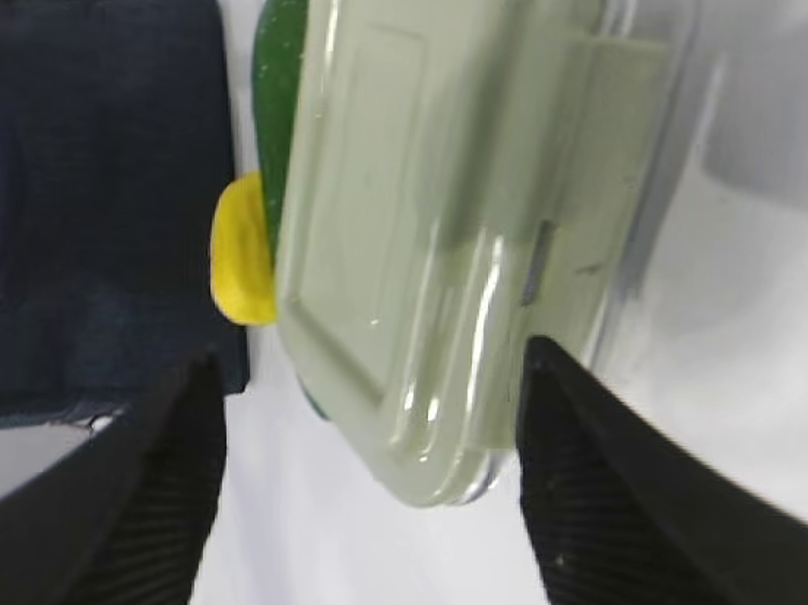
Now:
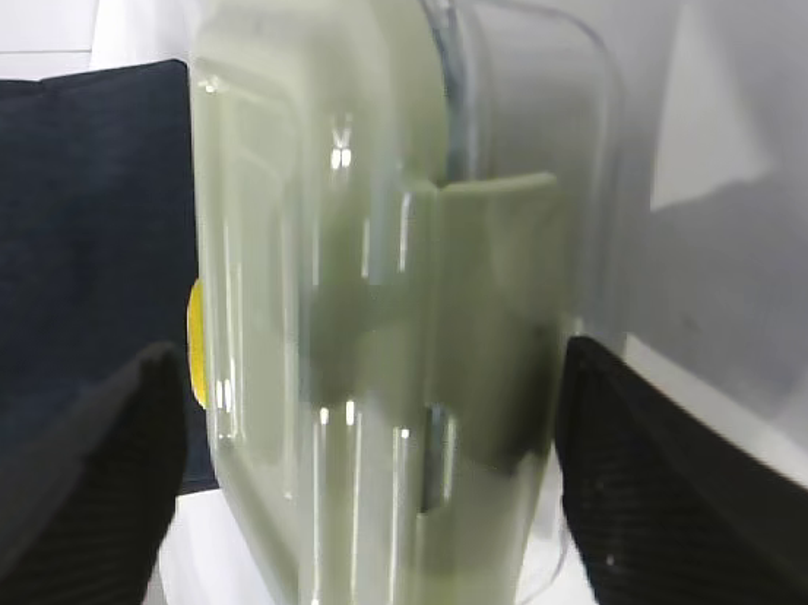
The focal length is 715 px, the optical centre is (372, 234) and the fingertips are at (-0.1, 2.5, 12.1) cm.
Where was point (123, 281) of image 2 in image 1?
[147, 186]
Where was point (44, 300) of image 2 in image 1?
[71, 195]
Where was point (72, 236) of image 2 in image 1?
[100, 137]
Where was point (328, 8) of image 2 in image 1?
out of view
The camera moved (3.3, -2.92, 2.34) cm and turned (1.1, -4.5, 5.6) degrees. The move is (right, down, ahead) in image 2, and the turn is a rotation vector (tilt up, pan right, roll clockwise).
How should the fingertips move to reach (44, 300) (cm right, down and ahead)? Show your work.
Same point in image 1: (71, 195)
Lens distortion: small
Corrected for the turn = (71, 195) rotated by (-1.1, 4.5, -5.6) degrees = (134, 236)
Parallax in x = 134 - 44 = 90 px
Pixels from centre = 134 - 372 = -238 px
Depth = (focal length × move right - pixels from centre × move ahead) / parallax = (715 × 3.3 - (-238) × 2.34) / 90 = (2359.5 - (-556.92)) / 90 = 2916.42 / 90 = 32.4 cm
Right of the camera ≈ -14.7 cm
Down from the camera ≈ 2.9 cm
From the fingertips = (right, down, depth) - fingertips = (-14.7, 2.9, 32.4) - (-0.1, 2.5, 12.1) = (-14.6, 0.4, 20.3) cm
Between the fingers? no
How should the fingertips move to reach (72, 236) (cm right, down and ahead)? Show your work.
Same point in image 1: (100, 137)
Lens distortion: small
Corrected for the turn = (100, 137) rotated by (-1.1, 4.5, -5.6) degrees = (156, 177)
Parallax in x = 156 - 72 = 84 px
Pixels from centre = 156 - 372 = -216 px
Depth = (focal length × move right - pixels from centre × move ahead) / parallax = (715 × 3.3 - (-216) × 2.34) / 84 = (2359.5 - (-505.44)) / 84 = 2864.94 / 84 = 34.1 cm
Right of the camera = (x - centre x) × depth / focal length = (72 - 372) × 34.1 / 715 = -14.3 cm
Down from the camera = (y - centre y) × depth / focal length = (236 - 234) × 34.1 / 715 = 0.1 cm
From the fingertips = (right, down, depth) - fingertips = (-14.3, 0.1, 34.1) - (-0.1, 2.5, 12.1) = (-14.2, -2.4, 22.0) cm
Between the fingers? no
